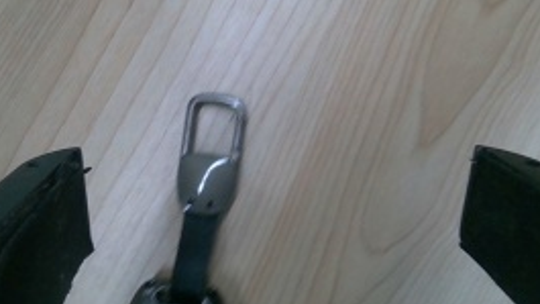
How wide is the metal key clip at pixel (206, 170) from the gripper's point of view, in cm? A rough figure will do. 2
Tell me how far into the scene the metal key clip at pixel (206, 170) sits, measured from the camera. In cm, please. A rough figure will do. 15
